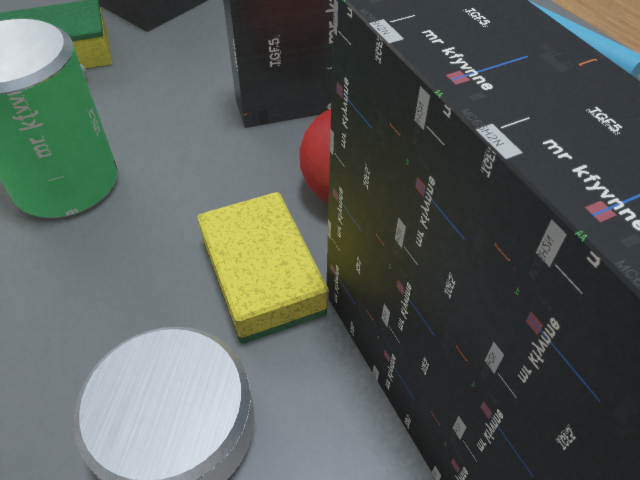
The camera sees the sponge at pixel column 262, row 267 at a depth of 34.2 cm.
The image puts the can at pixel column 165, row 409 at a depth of 27.9 cm.
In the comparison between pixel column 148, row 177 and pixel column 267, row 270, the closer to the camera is pixel column 267, row 270.
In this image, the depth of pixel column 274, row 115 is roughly 46.2 cm.
